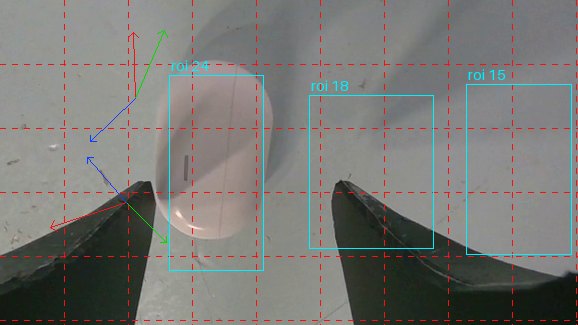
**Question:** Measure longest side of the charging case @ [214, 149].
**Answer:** 6.3 cm

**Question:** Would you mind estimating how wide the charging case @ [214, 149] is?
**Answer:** 3.8 cm

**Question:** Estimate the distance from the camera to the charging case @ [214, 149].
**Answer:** 14.1 cm

